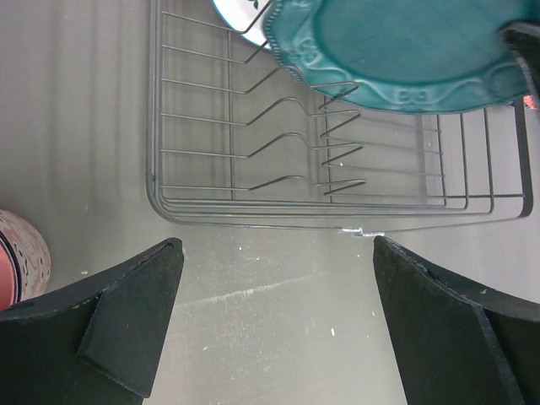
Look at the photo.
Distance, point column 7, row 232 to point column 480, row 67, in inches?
11.8
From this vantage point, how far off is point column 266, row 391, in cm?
31.4
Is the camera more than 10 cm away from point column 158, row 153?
Yes
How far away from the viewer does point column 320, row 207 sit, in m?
0.362
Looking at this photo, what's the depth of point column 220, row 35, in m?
0.320
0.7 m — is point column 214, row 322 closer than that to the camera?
Yes
